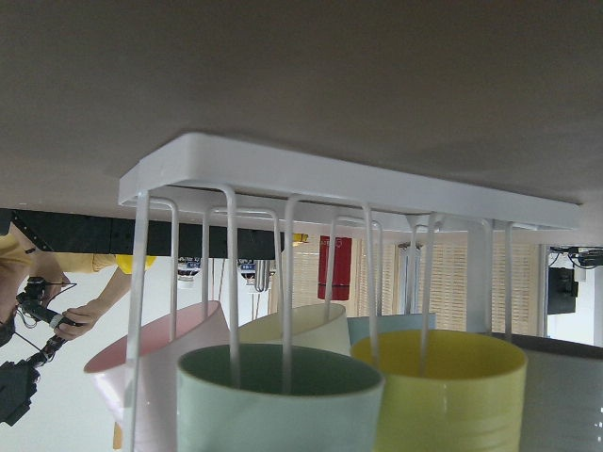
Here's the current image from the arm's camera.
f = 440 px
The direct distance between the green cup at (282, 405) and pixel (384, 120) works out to 8.4 centimetres.
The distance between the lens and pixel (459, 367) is 20.8 centimetres.
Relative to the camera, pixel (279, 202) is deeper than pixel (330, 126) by 17.0 centimetres.
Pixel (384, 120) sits 11.2 centimetres from the camera.
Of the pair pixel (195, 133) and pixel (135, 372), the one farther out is pixel (135, 372).
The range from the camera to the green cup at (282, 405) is 12.5 centimetres.
